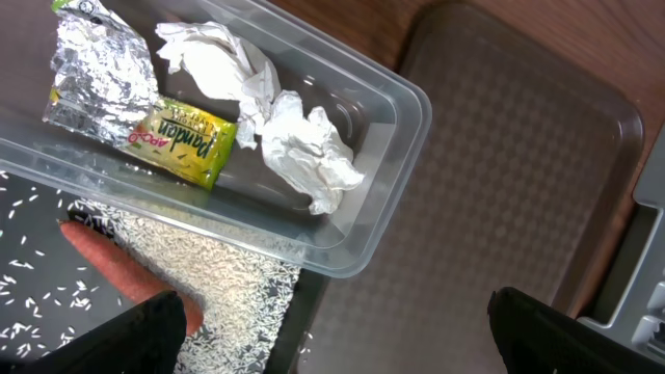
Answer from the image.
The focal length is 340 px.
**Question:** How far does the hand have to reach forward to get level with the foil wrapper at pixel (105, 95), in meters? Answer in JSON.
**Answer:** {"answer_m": 0.173}

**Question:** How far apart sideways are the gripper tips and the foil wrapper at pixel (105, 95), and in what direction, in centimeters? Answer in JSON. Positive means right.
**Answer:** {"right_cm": -16.4}

